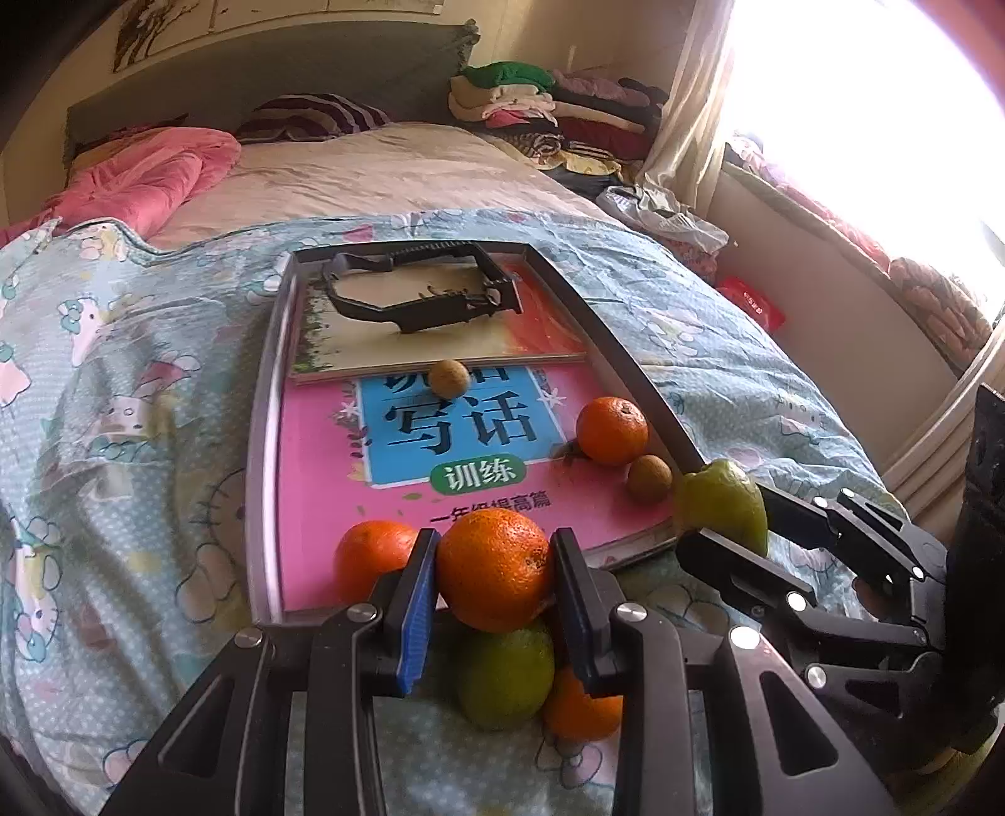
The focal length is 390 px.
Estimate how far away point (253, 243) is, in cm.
33.2
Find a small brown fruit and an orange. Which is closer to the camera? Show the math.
Small brown fruit: pixel (648, 479), depth ≈ 19.5 cm
Orange: pixel (493, 569), depth ≈ 10.1 cm
Compare the depths: 10.1 < 19.5
Answer: orange
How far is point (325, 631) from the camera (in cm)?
6.9
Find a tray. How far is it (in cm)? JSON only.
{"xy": [260, 440], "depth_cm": 16.3}
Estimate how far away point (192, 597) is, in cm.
12.7
